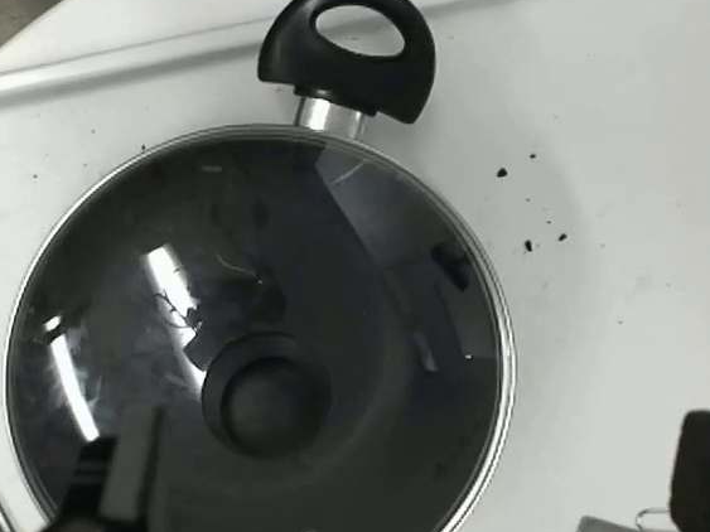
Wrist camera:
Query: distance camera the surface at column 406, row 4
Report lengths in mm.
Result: Somewhere near 458mm.
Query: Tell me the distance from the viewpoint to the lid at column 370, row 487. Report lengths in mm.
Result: Around 478mm.
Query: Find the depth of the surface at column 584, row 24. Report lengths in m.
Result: Looks like 0.571m.
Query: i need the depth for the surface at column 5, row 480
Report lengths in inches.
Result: 21.4in, roughly.
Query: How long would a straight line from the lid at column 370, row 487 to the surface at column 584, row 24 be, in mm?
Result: roughly 298mm
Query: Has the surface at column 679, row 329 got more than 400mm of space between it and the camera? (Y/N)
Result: Y.
